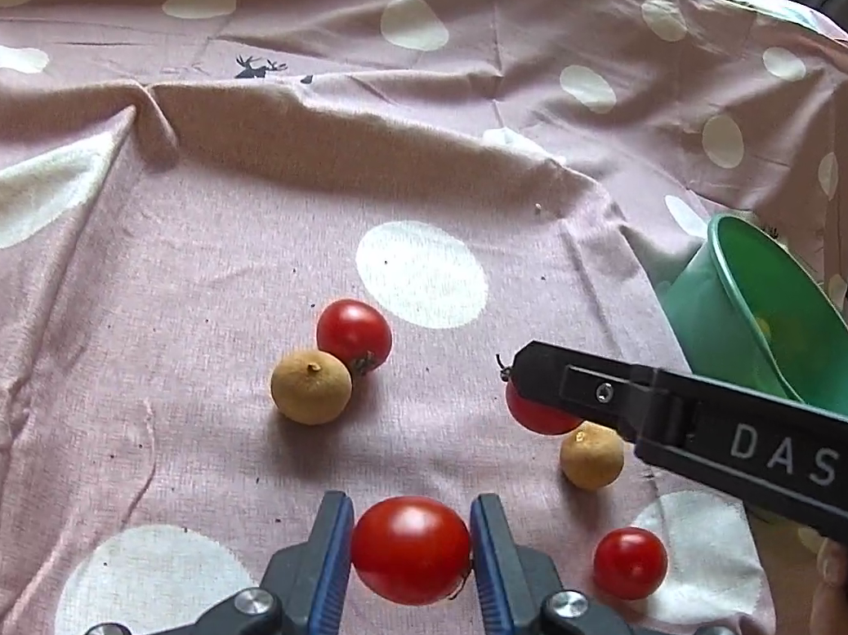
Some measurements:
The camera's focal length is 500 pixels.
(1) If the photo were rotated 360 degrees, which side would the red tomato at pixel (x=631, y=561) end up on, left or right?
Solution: right
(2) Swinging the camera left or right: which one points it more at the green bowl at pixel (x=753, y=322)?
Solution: right
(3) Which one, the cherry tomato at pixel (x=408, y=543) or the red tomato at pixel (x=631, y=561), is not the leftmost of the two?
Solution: the red tomato
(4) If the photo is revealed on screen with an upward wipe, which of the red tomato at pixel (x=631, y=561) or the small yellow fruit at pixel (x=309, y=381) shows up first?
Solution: the red tomato
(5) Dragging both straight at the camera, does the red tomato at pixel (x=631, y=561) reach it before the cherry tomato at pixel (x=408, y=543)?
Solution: no
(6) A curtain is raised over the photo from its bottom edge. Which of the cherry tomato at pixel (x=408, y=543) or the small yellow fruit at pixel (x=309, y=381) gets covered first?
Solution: the cherry tomato
